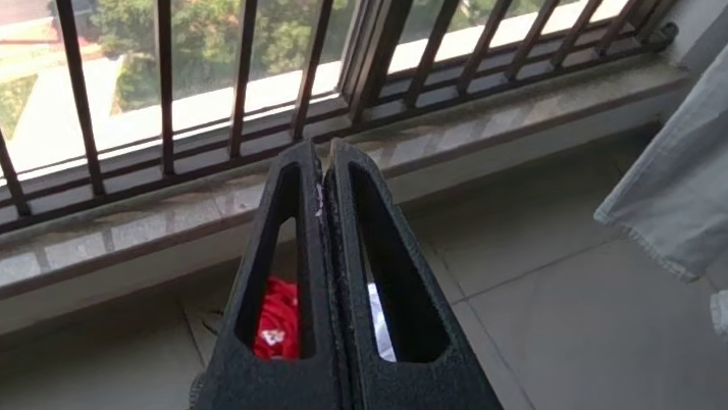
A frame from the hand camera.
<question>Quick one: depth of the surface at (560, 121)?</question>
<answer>5.4 feet</answer>
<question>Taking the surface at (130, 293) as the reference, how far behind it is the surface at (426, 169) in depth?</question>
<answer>0.8 feet</answer>
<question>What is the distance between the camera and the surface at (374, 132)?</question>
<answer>4.8 feet</answer>
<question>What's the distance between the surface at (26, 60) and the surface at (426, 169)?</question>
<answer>3.0 feet</answer>
